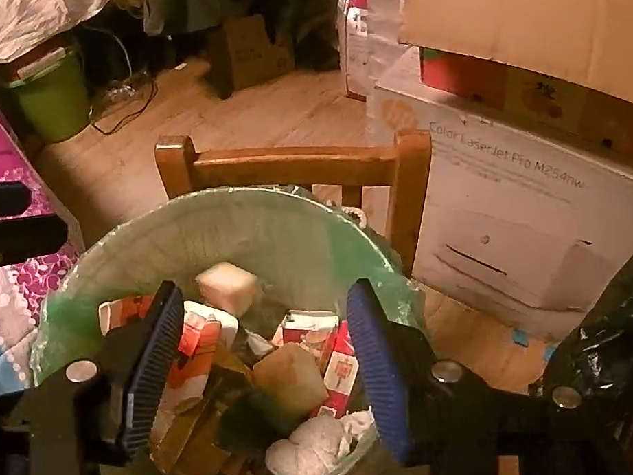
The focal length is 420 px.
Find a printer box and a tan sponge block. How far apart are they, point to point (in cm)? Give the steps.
Printer box: pixel (532, 207), depth ≈ 54.6 cm
Tan sponge block: pixel (224, 286), depth ≈ 35.8 cm
Difference across the image ≈ 44.2 cm
Depth difference = 54.6 − 35.8 = 18.8 cm
Distance = √(difference across the image² + depth difference²) = √(44.2² + 18.8²) = 48.0 cm
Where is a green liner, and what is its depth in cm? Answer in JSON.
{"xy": [101, 262], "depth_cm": 30.7}
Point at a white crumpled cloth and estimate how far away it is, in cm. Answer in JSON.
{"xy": [309, 447], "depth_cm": 23.4}
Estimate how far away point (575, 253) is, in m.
0.526
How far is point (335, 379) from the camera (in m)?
0.286
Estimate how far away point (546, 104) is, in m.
0.476
